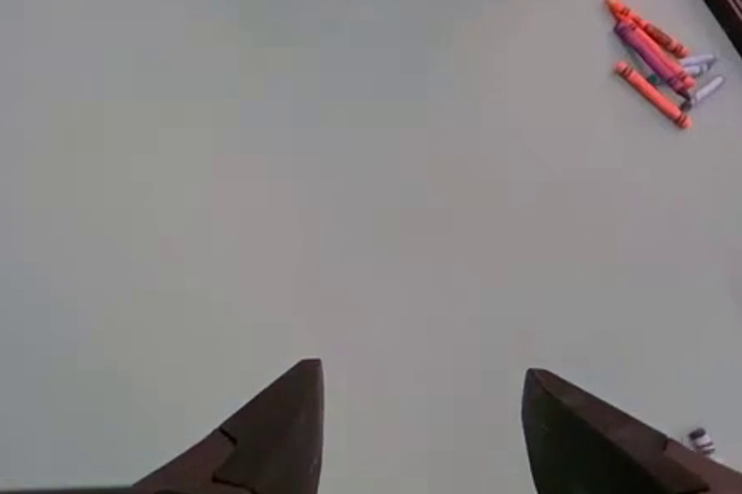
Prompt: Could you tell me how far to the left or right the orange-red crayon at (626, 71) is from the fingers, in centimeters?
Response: Maybe 19.5 centimeters to the right.

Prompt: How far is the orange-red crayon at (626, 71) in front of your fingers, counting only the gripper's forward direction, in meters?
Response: About 0.390 meters along the axis.

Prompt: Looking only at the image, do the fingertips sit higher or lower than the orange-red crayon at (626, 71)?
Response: The fingertips are lower in the image.

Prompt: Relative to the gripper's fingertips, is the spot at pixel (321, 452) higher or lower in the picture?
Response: In the picture, the spot at pixel (321, 452) appears lower than the gripper's fingertips.

